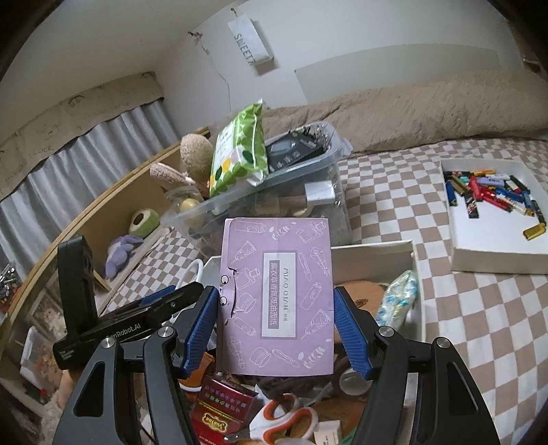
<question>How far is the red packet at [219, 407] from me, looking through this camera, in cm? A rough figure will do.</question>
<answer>Approximately 15 centimeters.</answer>
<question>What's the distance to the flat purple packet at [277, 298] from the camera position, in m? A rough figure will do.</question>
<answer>Somewhere near 0.11 meters.</answer>
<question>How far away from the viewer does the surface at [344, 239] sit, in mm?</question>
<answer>About 388 millimeters.</answer>
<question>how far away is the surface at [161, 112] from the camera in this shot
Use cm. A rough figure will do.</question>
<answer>Its depth is about 108 centimeters.</answer>
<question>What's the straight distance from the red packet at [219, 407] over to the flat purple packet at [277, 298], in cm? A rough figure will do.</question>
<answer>Around 16 centimeters.</answer>
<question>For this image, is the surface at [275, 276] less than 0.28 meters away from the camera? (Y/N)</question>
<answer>Y.</answer>
